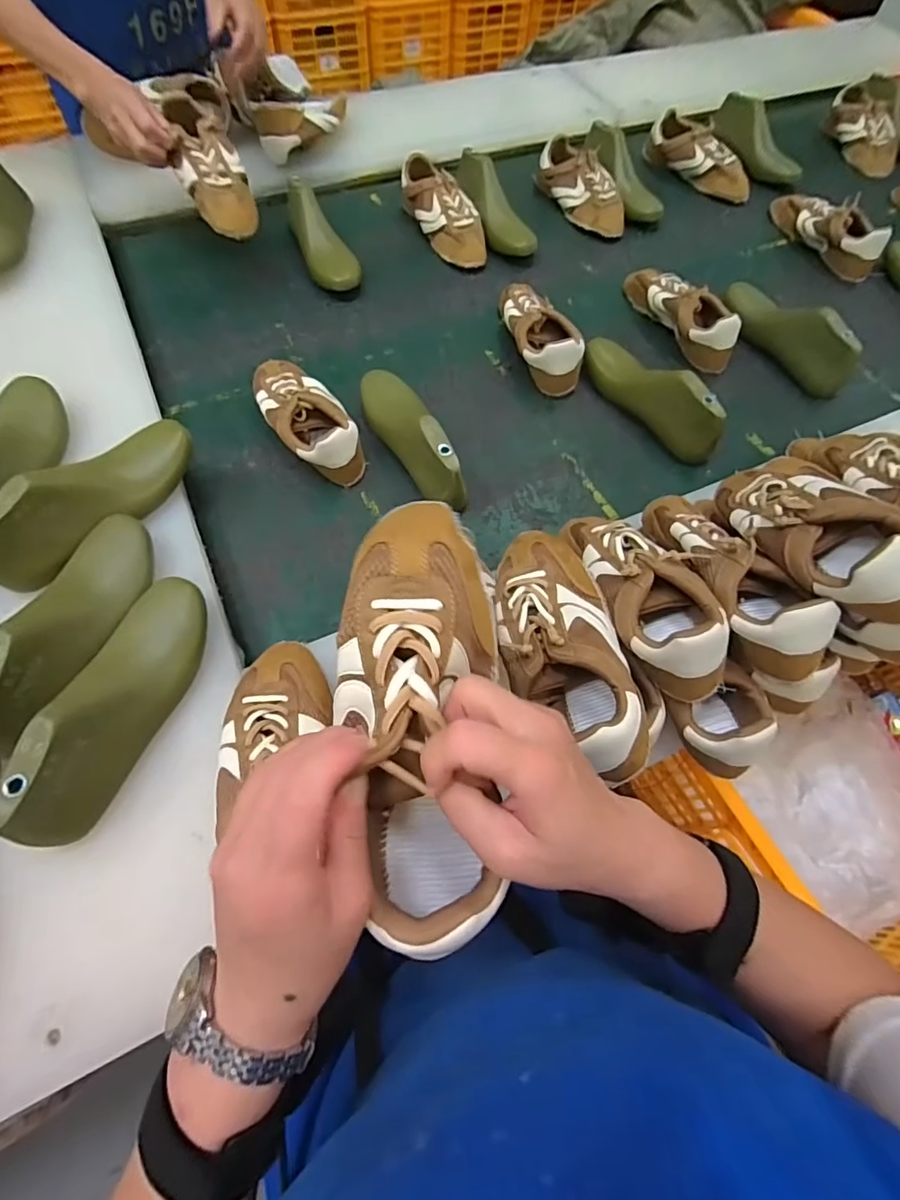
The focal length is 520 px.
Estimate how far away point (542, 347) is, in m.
0.728
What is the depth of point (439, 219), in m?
0.846
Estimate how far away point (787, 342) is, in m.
0.735
